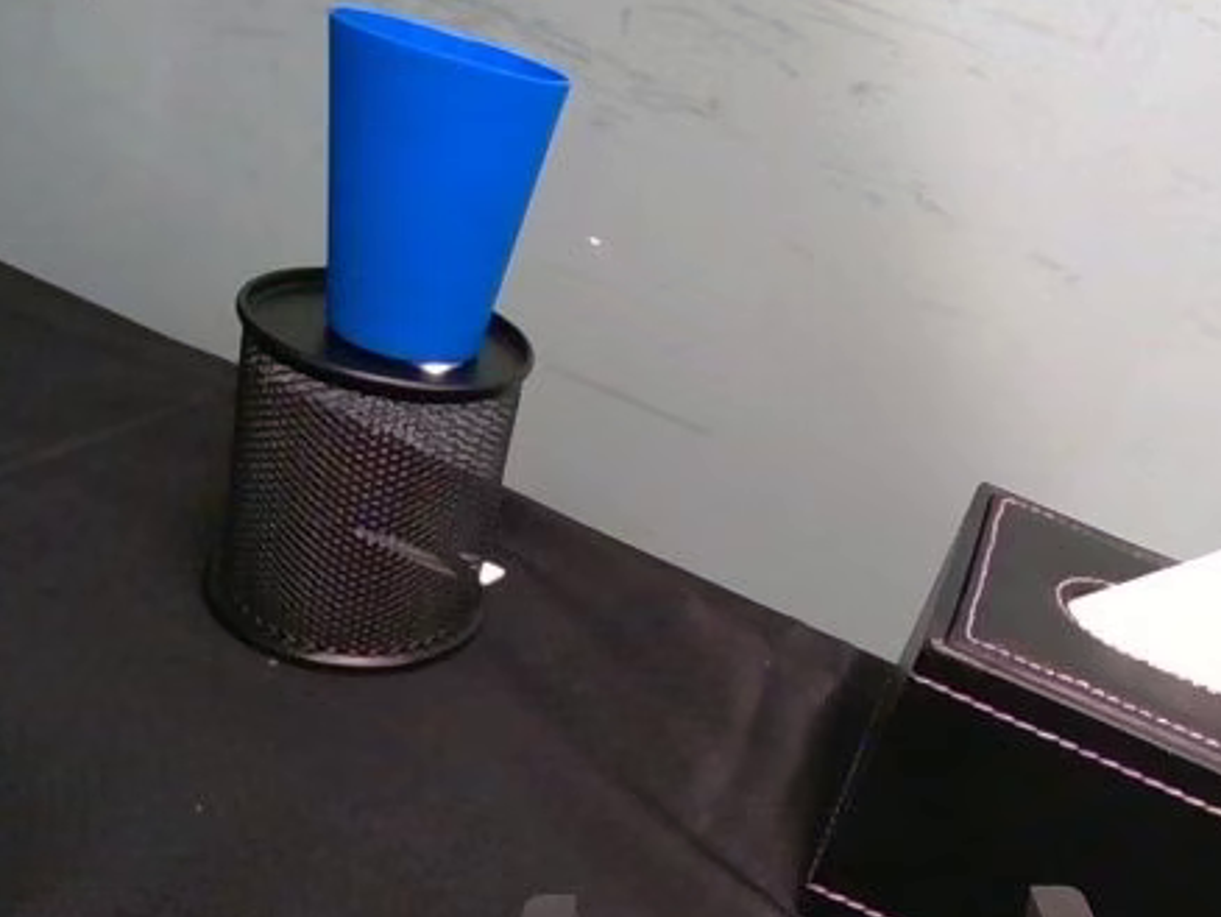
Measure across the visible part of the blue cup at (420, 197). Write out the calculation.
Actual size ~ 5.2 cm
Opposite edges: (326, 169), (522, 227)
Apparent size = sqrt((522 - 326)**2 + (227 - 169)**2) = 204 px
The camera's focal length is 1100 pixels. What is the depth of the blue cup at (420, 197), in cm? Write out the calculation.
Distance = focal length * actual size / apparent size = 1100 * 5.2 / 204 = 28.0 cm
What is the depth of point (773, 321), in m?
0.670
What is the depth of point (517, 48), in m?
0.661
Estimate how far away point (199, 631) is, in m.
0.329
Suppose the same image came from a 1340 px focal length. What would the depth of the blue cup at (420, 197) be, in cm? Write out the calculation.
Distance = focal length * actual size / apparent size = 1340 * 5.2 / 204 = 34.2 cm
